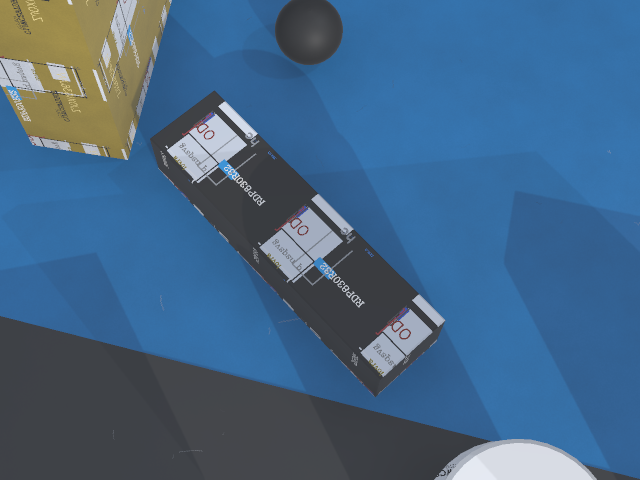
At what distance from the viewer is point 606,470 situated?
1.605ft

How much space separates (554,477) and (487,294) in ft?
0.539

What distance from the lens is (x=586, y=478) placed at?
374mm

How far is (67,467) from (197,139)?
0.181 meters

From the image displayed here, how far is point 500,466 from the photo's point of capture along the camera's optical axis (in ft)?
1.230

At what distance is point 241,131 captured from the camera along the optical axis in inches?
20.47

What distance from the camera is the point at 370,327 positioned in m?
0.478

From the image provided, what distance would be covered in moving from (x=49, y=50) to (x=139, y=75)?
0.310 feet

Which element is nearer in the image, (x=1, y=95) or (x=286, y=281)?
(x=286, y=281)

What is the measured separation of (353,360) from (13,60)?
222 millimetres

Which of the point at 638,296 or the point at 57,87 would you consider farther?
the point at 638,296

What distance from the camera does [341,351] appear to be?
0.493m

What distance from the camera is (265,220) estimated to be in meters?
0.500

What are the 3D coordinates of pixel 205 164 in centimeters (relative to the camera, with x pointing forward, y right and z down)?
(51.2, -6.0, -4.0)

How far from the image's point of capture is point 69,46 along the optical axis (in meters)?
0.451

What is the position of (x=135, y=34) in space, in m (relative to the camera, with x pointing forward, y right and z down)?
(0.527, -0.100, -0.111)

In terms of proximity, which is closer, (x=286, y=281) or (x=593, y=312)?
(x=286, y=281)

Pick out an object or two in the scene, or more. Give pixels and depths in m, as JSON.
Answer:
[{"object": "box", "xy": [297, 242], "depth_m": 0.495}]
